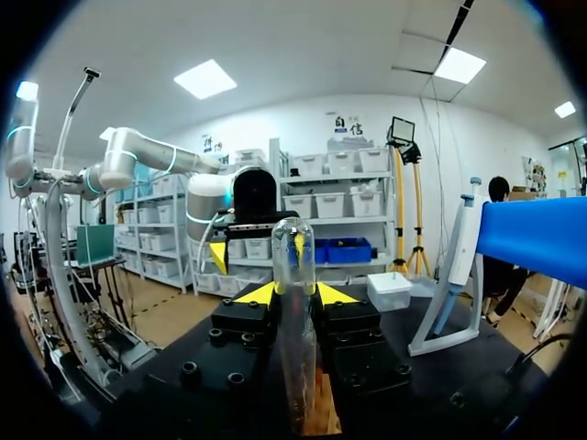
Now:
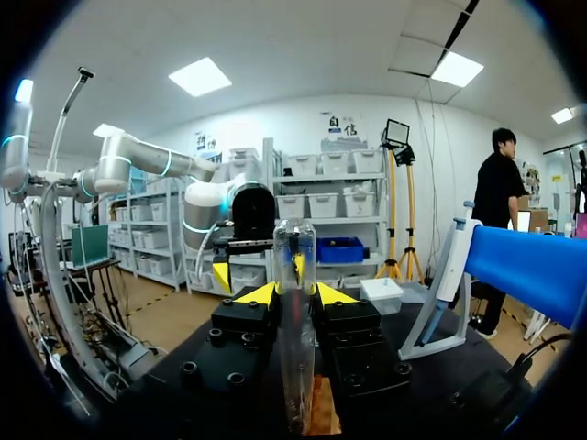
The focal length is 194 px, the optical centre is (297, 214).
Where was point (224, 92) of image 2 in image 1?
[229, 94]
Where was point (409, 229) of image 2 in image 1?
[417, 228]
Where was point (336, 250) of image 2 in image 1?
[343, 250]
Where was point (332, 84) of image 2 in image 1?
[336, 85]
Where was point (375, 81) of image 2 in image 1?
[379, 80]
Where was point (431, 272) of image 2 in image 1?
[440, 272]
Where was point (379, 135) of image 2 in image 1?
[384, 133]
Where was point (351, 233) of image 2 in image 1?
[359, 233]
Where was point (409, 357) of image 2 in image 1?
[419, 352]
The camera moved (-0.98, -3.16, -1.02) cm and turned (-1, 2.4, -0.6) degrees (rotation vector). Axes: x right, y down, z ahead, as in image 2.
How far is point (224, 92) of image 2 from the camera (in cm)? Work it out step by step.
Match in image 1: (229, 94)
Lens distortion: too large to triangulate
Depth by eye ≈ 209.0 cm
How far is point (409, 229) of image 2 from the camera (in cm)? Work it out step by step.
Match in image 1: (417, 228)
Lens distortion: too large to triangulate
Depth by eye ≈ 172.8 cm
